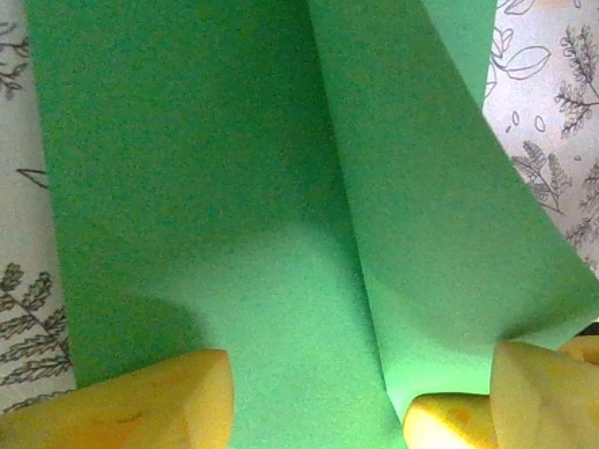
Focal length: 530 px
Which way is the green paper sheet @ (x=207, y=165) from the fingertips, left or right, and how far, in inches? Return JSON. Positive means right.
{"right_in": -1.1}

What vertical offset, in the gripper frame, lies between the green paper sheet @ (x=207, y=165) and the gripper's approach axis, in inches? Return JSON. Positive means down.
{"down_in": -1.3}

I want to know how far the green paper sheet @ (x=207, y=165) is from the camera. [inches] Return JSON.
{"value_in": 3.6}

